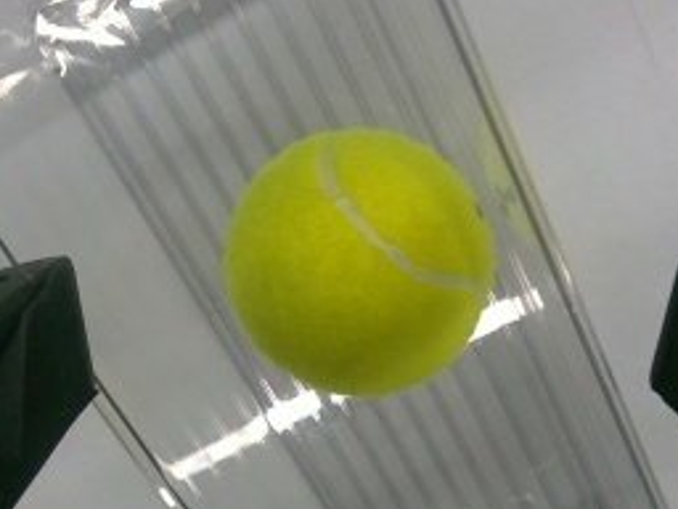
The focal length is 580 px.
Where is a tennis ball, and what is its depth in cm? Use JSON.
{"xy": [361, 253], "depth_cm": 11.7}
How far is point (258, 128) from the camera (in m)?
0.175
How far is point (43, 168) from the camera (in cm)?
18.0
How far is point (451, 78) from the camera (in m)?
0.170
